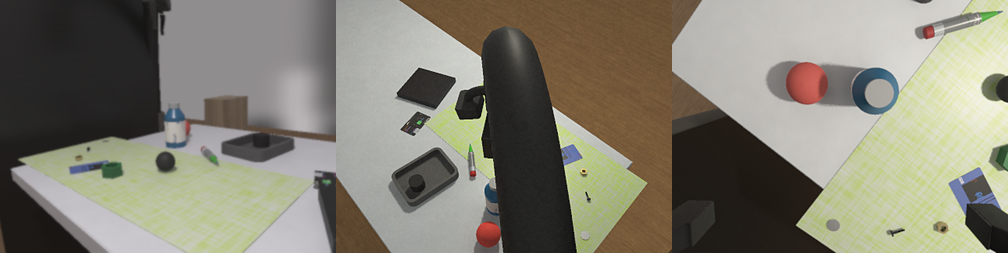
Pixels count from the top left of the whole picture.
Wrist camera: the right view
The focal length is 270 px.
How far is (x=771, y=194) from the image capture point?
74.4 centimetres

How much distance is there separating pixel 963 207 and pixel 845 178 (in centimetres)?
19.3

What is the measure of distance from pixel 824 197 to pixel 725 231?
23.8 cm

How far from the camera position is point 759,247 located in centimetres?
55.0

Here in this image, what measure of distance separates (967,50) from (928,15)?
0.07 m

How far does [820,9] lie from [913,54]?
0.15 metres

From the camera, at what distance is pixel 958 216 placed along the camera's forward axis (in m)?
0.43

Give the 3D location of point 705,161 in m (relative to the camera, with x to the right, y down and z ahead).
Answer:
(-0.332, 0.085, 0.662)

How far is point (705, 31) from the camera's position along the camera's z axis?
38.6cm

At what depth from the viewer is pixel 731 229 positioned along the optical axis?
0.54 m

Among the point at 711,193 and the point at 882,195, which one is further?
the point at 711,193

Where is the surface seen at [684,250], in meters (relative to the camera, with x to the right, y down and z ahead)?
(-0.250, 0.199, 0.433)

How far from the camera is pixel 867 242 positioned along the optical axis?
443mm

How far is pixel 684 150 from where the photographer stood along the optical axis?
0.64 metres

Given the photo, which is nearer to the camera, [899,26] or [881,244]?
[899,26]

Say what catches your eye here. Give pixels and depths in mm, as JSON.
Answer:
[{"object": "nut", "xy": [942, 230], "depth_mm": 434}, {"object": "bottle", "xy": [875, 90], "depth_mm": 283}, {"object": "card", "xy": [972, 189], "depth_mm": 423}, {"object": "coin", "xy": [833, 225], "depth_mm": 436}, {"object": "marker", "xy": [957, 23], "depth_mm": 363}, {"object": "bolt", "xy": [896, 232], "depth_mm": 432}]

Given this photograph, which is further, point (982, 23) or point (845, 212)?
point (845, 212)

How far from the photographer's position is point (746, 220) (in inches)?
23.25
